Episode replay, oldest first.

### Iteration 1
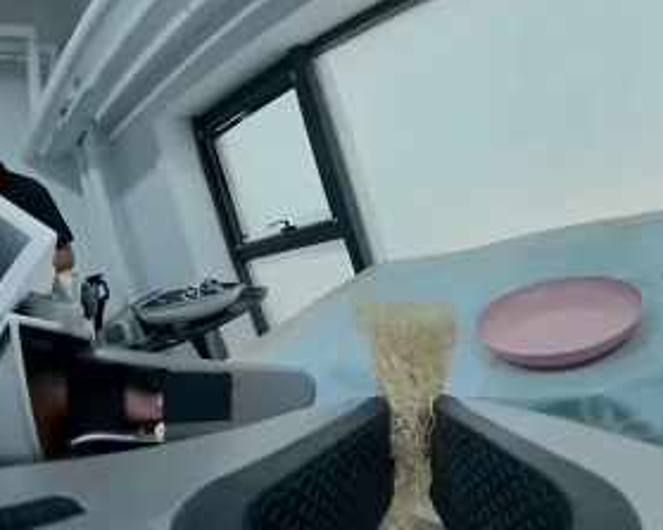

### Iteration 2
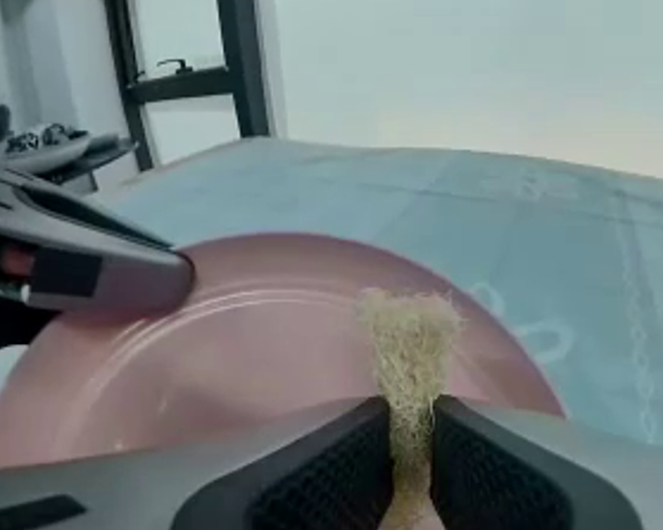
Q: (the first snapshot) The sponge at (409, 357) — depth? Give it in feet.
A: The camera is 0.4ft from the sponge at (409, 357).
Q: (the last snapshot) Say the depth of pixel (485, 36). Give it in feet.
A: Approximately 2.5ft.
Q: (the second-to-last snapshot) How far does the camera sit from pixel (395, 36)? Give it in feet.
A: It's 4.5ft away.
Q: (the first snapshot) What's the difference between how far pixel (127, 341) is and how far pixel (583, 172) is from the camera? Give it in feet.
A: Something like 1.1ft.
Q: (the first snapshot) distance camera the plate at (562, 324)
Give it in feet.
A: It's 1.6ft away.
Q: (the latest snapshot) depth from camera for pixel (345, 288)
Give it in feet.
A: It's about 0.6ft away.
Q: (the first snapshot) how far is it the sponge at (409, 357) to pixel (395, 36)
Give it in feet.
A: Around 5.4ft, point to point.
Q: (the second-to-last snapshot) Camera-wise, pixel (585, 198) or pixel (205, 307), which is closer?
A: Pixel (585, 198) is closer to the camera.
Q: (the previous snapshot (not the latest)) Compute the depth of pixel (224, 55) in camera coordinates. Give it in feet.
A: 5.0ft, roughly.
